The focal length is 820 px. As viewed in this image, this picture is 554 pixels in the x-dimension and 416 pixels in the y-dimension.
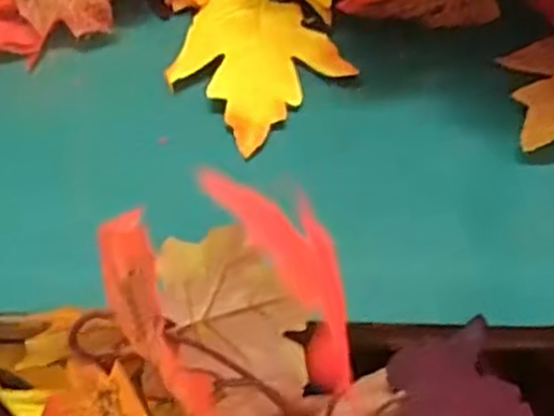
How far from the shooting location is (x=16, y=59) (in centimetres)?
44.3

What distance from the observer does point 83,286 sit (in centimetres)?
42.8

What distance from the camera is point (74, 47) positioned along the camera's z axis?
0.449 m

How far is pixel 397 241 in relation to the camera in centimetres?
41.3

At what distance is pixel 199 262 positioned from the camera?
0.354 metres

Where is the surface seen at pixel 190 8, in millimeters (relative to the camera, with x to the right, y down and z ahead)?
(-49, -110, 455)

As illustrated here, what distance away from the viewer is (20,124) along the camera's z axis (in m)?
0.431

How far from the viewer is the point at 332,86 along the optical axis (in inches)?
17.25

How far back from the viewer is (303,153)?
0.427 metres

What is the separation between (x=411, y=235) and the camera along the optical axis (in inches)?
16.23

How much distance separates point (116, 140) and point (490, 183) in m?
0.191

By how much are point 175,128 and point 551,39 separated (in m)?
0.201

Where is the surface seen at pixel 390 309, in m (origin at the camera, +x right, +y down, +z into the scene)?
(0.054, 0.049, 0.402)

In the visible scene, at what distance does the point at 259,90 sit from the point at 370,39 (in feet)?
0.241

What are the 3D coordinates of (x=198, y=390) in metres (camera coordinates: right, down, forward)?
(-0.032, 0.073, 0.327)

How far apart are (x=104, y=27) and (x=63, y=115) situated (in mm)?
53
